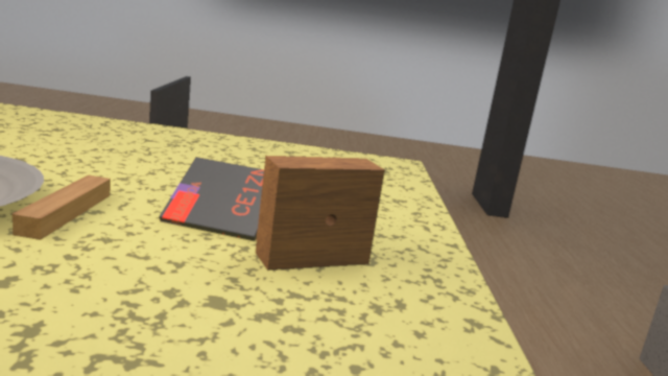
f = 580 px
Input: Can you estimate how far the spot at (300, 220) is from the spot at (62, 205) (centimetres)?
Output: 19.1 centimetres
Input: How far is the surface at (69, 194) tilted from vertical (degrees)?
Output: 89 degrees
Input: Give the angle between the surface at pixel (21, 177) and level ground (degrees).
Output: 23 degrees
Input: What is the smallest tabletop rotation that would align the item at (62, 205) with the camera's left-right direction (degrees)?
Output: 85 degrees
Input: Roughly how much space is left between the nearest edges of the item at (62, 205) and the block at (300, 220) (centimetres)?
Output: 15.4 centimetres
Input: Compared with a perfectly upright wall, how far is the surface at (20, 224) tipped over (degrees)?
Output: 0 degrees
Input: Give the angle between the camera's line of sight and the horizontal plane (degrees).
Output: 17 degrees
